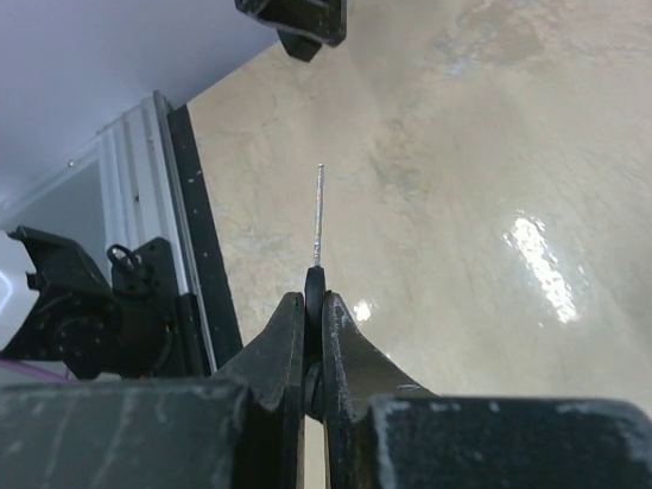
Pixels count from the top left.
For the surface at (x=362, y=52) versus the surface at (x=634, y=188), the deeper object is the surface at (x=362, y=52).
Of the two, the surface at (x=402, y=303) and the surface at (x=57, y=222), the farther is the surface at (x=57, y=222).
The z-distance from the camera to the surface at (x=132, y=458) is three centimetres.
